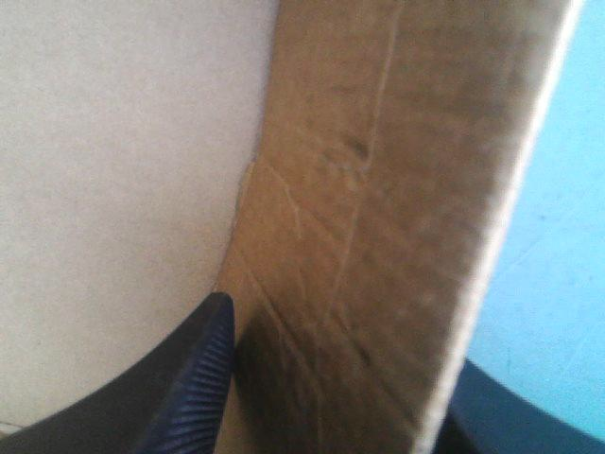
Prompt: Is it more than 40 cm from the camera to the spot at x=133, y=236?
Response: no

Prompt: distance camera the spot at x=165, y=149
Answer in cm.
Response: Somewhere near 15 cm.

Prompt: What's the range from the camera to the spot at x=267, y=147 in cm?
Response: Roughly 14 cm from the viewpoint.

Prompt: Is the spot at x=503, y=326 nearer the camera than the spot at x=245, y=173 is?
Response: no

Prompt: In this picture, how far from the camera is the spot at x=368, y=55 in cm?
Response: It's about 9 cm away.

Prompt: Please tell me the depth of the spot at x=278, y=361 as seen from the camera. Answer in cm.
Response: The spot at x=278, y=361 sits about 11 cm away.

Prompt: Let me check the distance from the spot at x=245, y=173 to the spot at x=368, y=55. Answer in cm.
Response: That's roughly 7 cm.

